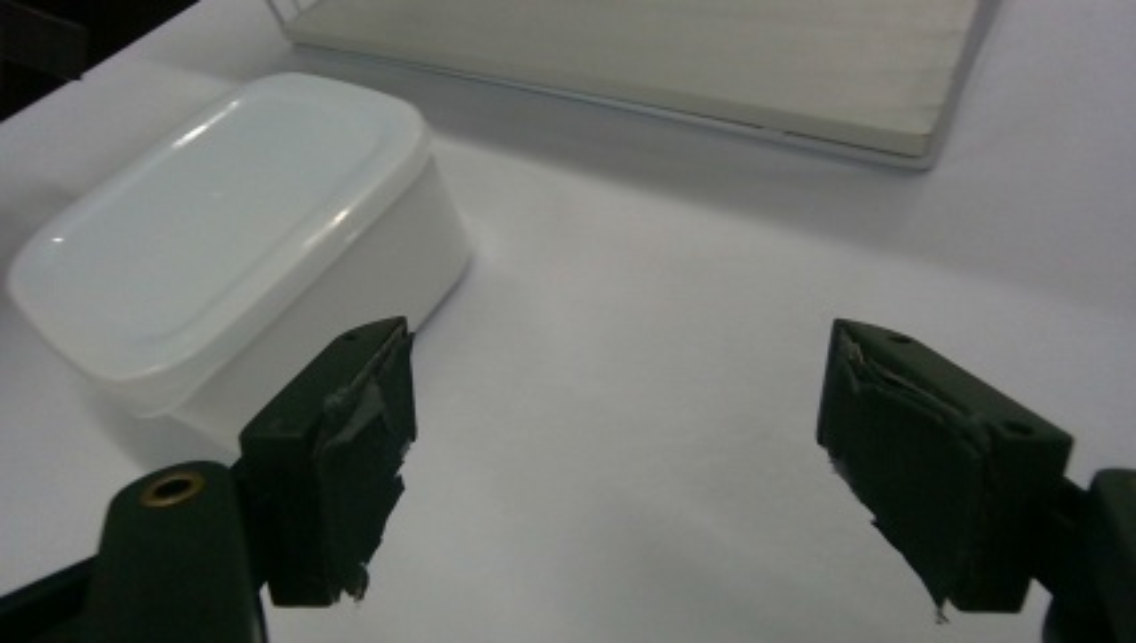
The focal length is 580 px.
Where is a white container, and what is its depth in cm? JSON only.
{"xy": [274, 234], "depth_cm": 17.1}
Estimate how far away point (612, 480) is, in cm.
17.1
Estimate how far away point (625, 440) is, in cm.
17.8
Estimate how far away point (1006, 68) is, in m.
0.235
